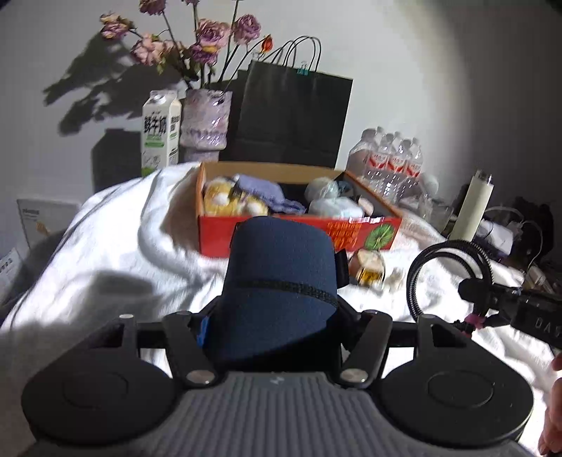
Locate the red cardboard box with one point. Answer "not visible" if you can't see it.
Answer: column 344, row 233
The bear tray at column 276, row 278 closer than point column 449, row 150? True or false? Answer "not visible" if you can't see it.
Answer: not visible
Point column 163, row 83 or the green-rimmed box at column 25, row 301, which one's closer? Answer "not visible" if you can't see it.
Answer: not visible
